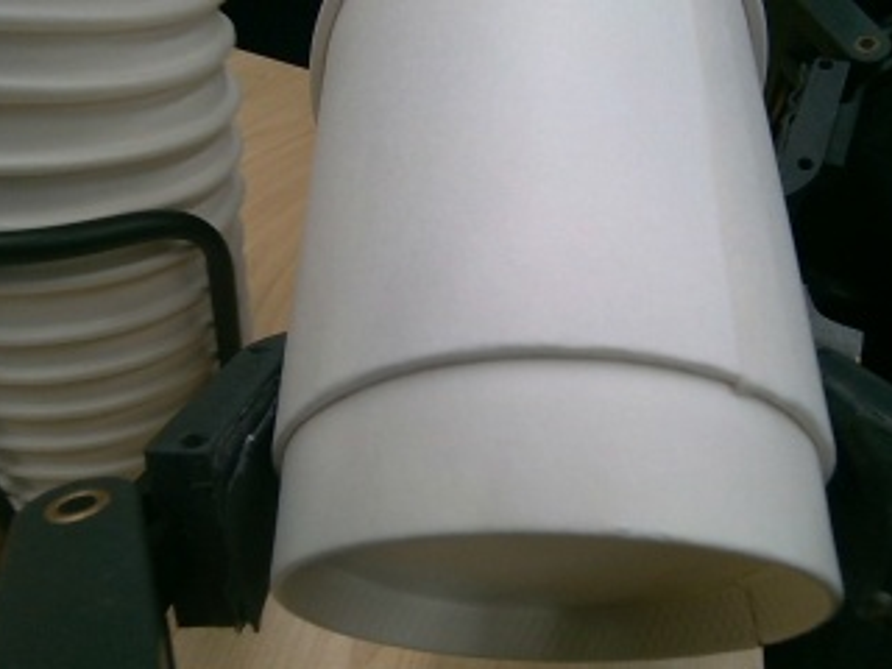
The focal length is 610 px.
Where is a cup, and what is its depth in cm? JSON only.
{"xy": [544, 305], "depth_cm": 5.7}
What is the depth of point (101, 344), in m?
0.140
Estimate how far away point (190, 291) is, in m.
0.148
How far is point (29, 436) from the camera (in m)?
0.150
